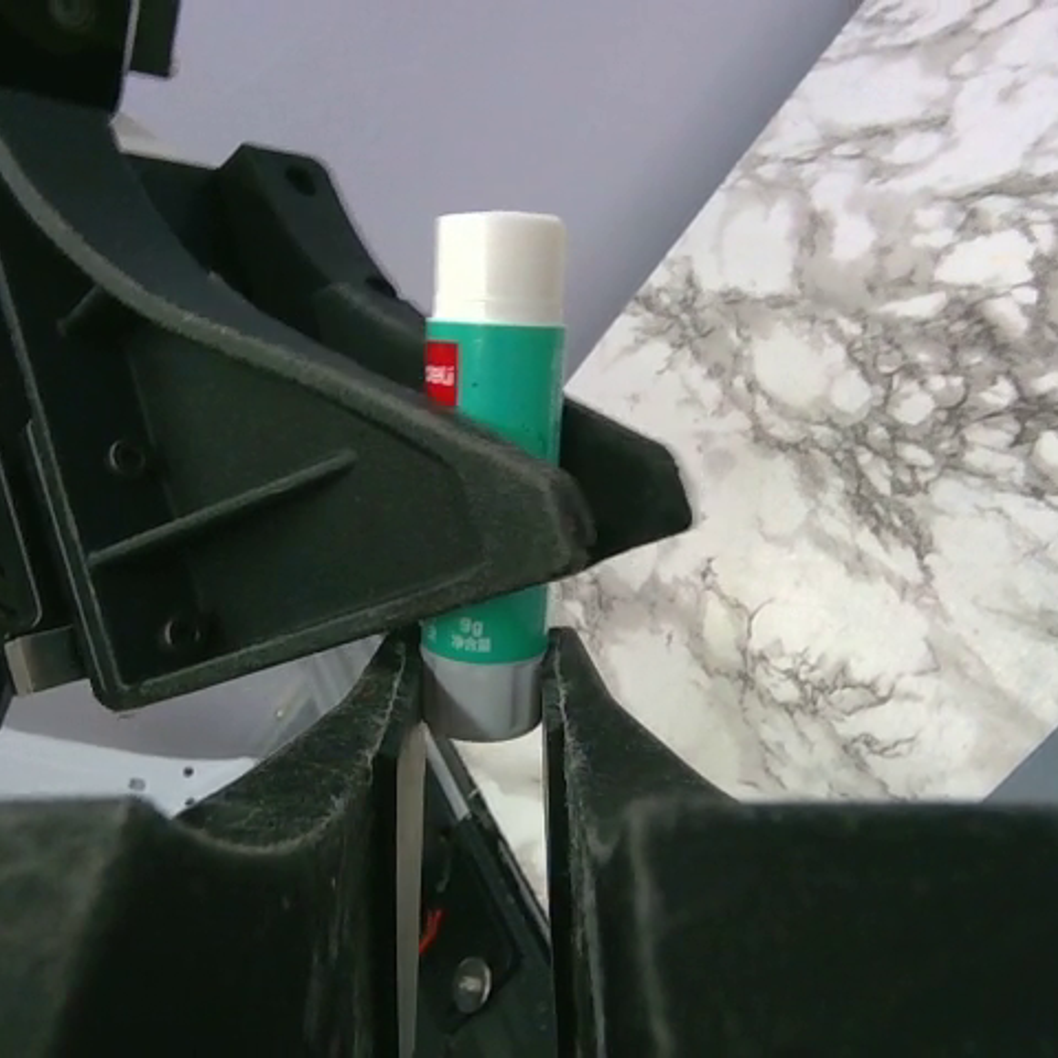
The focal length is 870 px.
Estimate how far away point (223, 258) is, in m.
0.171
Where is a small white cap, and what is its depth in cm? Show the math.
Position in the image: (497, 258)
Edge pixels: (437, 264), (563, 270)
Apparent size = sqrt((563 - 437)**2 + (270 - 264)**2) = 126 px
Actual size ~ 1.6 cm
Distance = focal length * actual size / apparent size = 870 * 1.6 / 126 = 11.0 cm
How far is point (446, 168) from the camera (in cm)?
65.1
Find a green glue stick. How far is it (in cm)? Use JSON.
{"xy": [497, 309], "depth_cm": 11.0}
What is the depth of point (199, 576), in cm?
14.1
